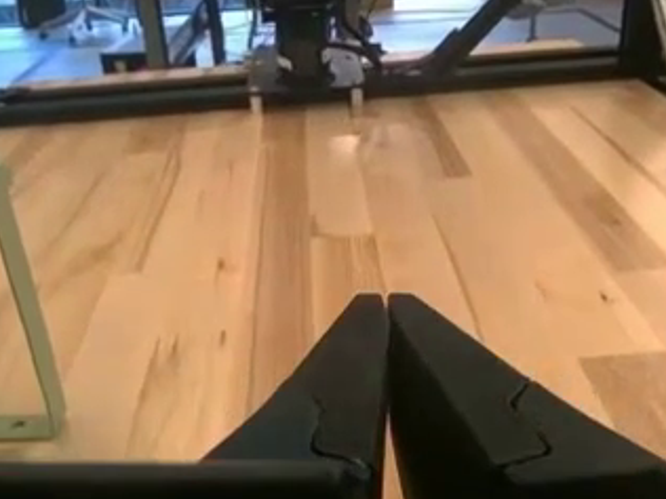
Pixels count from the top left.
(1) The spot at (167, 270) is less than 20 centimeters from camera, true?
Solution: No.
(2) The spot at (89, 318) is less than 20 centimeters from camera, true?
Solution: No.
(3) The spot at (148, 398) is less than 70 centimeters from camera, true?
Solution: Yes.
